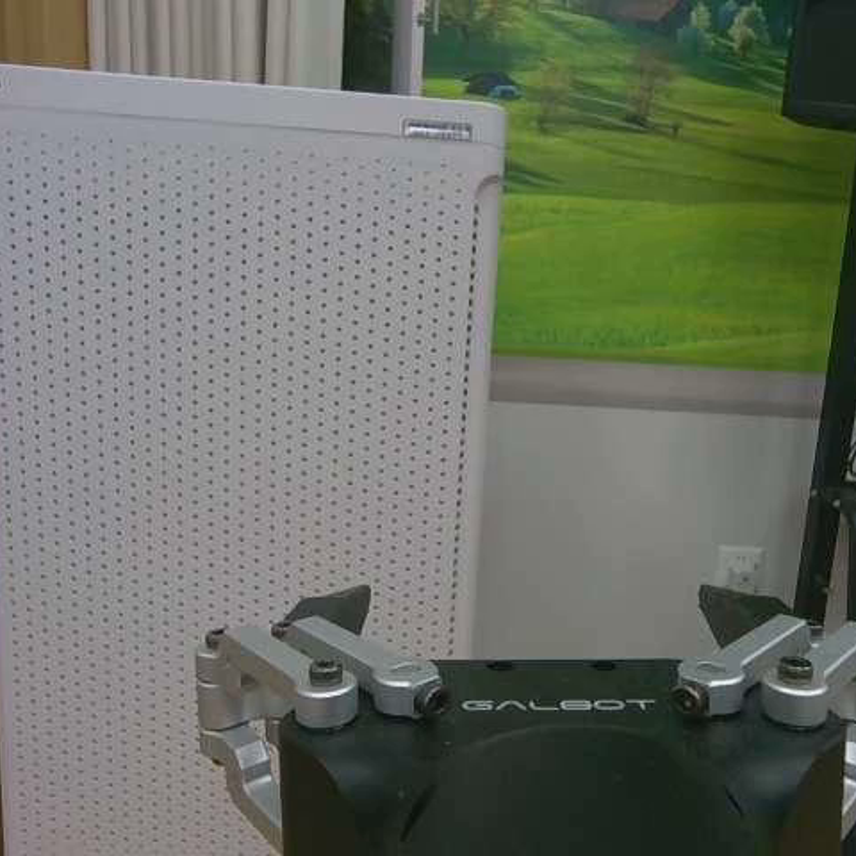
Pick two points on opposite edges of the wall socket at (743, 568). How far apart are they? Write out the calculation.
Physical size ≈ 8.7 cm
Edges: (717, 565), (761, 571)
Apparent size = √((761 − 717)² + (571 − 565)²) = 44 px
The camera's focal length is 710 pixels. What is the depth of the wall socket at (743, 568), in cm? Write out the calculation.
Depth = focal length × physical size / apparent size = 710 × 8.7 / 44 = 140.4 cm
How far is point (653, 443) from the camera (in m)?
1.320
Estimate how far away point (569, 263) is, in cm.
126.0
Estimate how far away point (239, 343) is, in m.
0.751
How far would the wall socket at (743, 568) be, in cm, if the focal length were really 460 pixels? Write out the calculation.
Depth = focal length × physical size / apparent size = 460 × 8.7 / 44 = 91.0 cm
